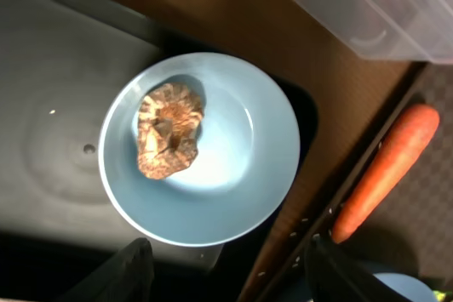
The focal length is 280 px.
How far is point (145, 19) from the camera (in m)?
0.156
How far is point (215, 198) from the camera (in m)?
0.208
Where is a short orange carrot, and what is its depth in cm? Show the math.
Position in the image: (411, 132)
Endpoints: (338, 242), (429, 106)
Span in pixels = sqrt((429 - 338)^2 + (242 - 106)^2) = 164 px
Real span: about 13.8 cm
Distance from the camera = focal length * real span / span in pixels = 280 * 13.8 / 164 = 23.6 cm
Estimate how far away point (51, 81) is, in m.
0.177
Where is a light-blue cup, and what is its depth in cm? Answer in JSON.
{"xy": [196, 208], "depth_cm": 20.0}
